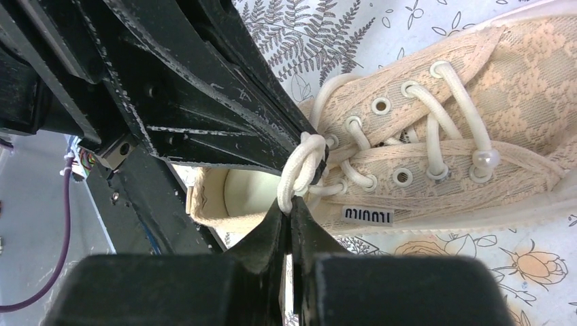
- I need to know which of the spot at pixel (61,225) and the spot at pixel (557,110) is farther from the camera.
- the spot at pixel (61,225)
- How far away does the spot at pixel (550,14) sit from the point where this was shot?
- 11.8 centimetres
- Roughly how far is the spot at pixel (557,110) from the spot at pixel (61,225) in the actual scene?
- 57.1 centimetres
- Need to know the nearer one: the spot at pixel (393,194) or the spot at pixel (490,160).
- the spot at pixel (490,160)
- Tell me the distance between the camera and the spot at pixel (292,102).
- 12.8 centimetres
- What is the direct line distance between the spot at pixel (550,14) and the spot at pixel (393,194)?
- 9.6 centimetres
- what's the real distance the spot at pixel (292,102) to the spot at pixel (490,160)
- 8.3 centimetres
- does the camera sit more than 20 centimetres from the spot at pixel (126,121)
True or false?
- false
